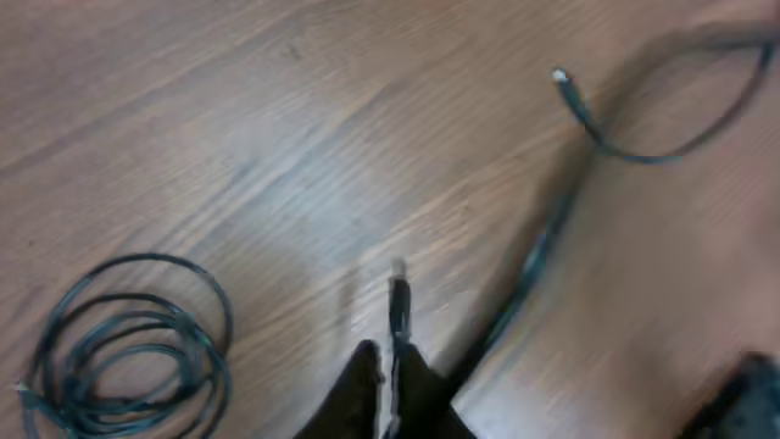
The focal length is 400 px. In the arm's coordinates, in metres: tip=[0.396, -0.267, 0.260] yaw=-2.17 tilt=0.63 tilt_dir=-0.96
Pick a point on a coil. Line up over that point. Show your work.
Coil: at (122, 348)
Where the gripper would land: (314, 292)
Gap right in the picture ≈ -0.148 m
Gap up in the picture ≈ -0.043 m
Picture right, in the arm's axes = (cos(yaw), sin(yaw)) = (cos(-2.17), sin(-2.17)) = (-0.564, -0.826)
Picture up, in the arm's axes = (-sin(yaw), cos(yaw)) = (0.826, -0.564)
Move = gap right · picture right + gap up · picture up = -0.148 · (-0.564, -0.826) + (-0.043) · (0.826, -0.564) = (0.048, 0.146) m
Target = tip + move = (0.396, -0.267) + (0.048, 0.146) = (0.444, -0.121) m
Distance to move = √(0.048² + 0.146²) = 0.154 m
Lined up before moving (within 0.02 m)? 0.154 ≥ 0.02, so no
